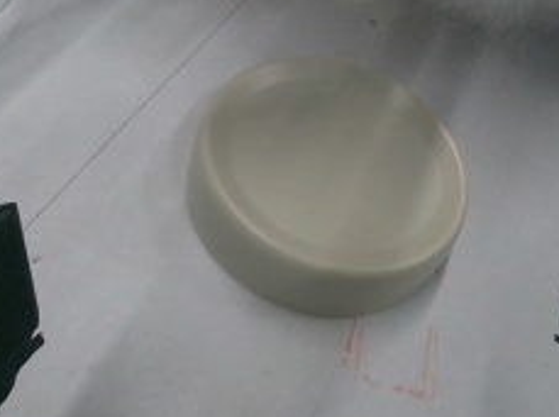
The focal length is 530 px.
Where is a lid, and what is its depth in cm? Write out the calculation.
Position in the image: (328, 181)
Opposite edges: (191, 154), (461, 221)
Apparent span = sqrt((461 - 191)^2 + (221 - 154)^2) = 278 px
Actual span: about 7.8 cm
Distance = focal length * actual span / apparent span = 530 * 7.8 / 278 = 14.9 cm
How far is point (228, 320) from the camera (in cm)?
14.4
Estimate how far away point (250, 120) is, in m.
0.154
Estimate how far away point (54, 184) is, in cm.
15.3
